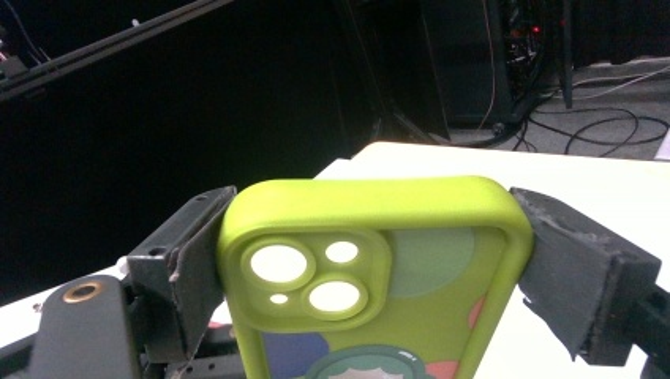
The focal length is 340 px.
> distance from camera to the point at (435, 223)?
0.07 m
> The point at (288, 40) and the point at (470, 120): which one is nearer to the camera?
the point at (288, 40)
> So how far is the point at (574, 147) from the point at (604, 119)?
0.23 m
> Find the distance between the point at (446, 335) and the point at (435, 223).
0.04 m
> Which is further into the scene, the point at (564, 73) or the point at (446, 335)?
the point at (564, 73)
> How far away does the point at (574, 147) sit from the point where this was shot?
1.38 m
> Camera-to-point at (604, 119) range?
1.45 m
